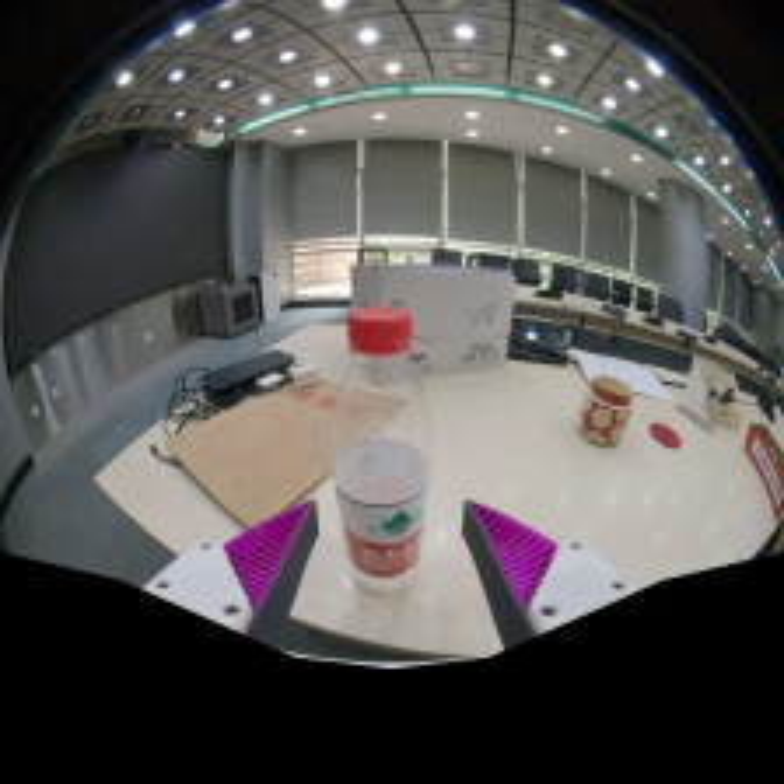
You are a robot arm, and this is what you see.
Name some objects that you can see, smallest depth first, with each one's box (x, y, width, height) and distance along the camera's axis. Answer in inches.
- red round lid: [346, 308, 67, 49]; 5.6 in
- clear plastic water bottle: [332, 308, 98, 284]; 6.1 in
- red patterned cup: [578, 374, 56, 74]; 15.0 in
- black electronic device: [203, 350, 91, 56]; 20.8 in
- white power adapter: [256, 374, 31, 18]; 21.9 in
- white power adapter: [290, 364, 28, 24]; 22.2 in
- white cardboard box: [350, 266, 164, 112]; 23.0 in
- white paper sheet: [570, 350, 102, 49]; 25.6 in
- black office chair: [584, 273, 25, 28]; 167.1 in
- black office chair: [612, 280, 18, 28]; 168.8 in
- black office chair: [553, 266, 25, 28]; 168.9 in
- black office chair: [430, 248, 32, 18]; 174.1 in
- black office chair: [511, 259, 31, 28]; 181.3 in

